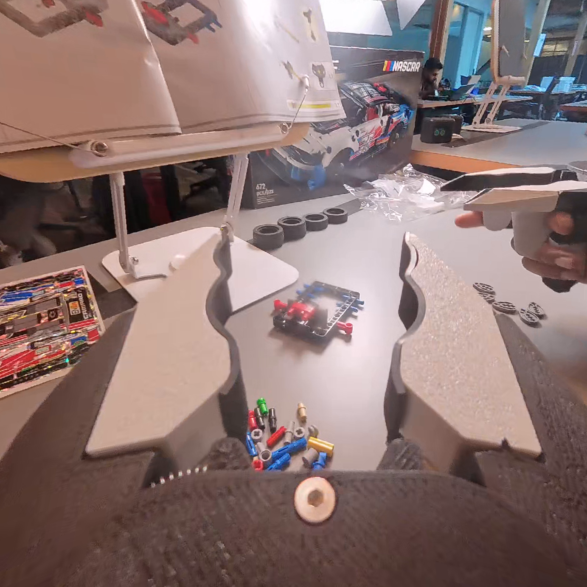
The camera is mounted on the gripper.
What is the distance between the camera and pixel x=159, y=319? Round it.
9 centimeters.
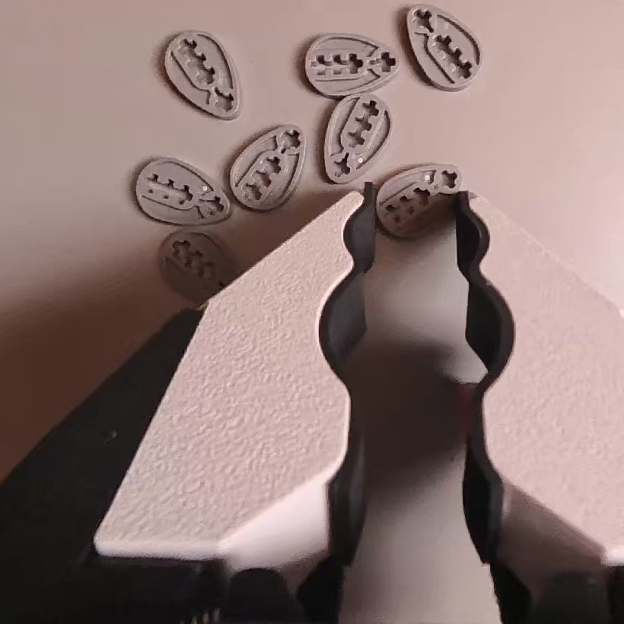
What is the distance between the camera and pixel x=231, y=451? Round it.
8 centimeters.
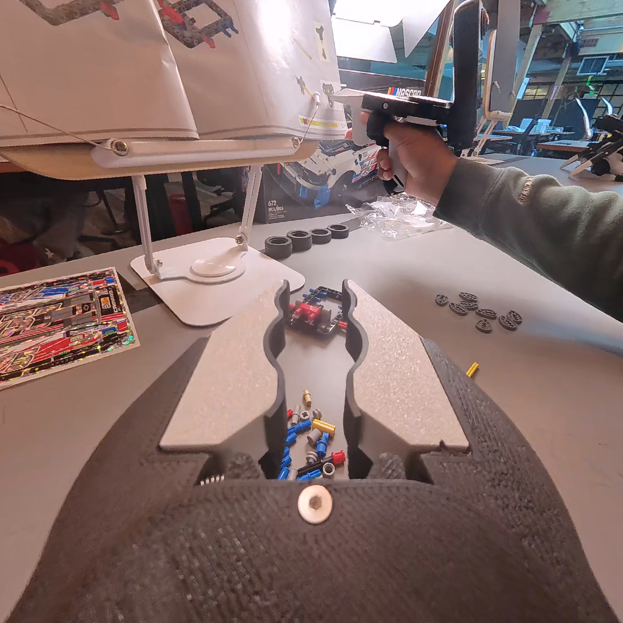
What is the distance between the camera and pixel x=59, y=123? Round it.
21 centimeters.
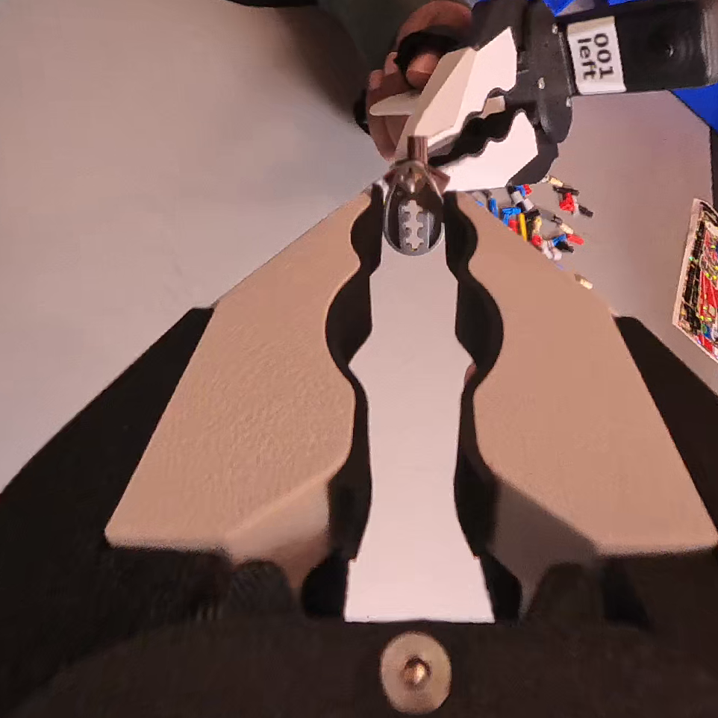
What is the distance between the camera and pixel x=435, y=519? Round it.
33 centimeters.
